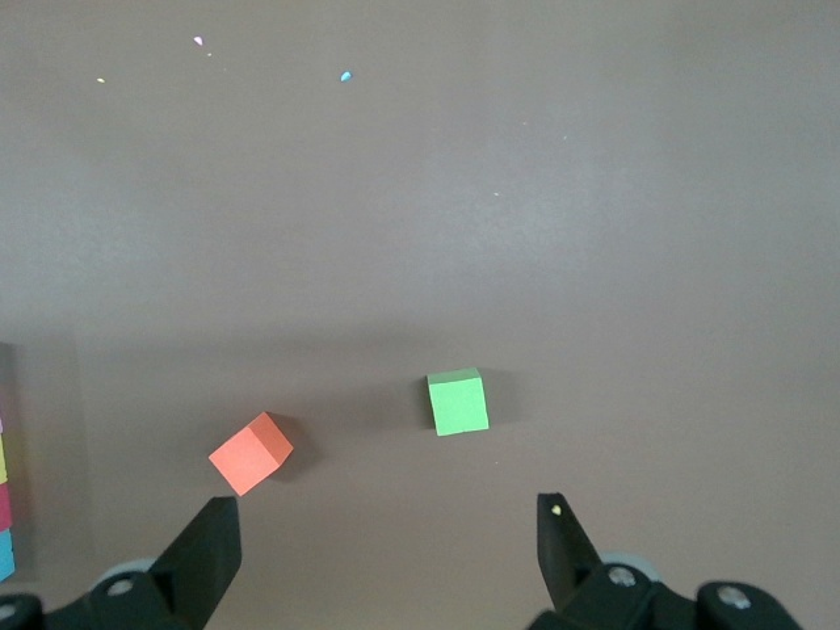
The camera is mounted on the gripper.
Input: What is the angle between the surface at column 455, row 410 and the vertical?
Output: 90°.
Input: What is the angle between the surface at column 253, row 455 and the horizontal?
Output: 2°.
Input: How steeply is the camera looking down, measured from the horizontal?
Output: 84°.
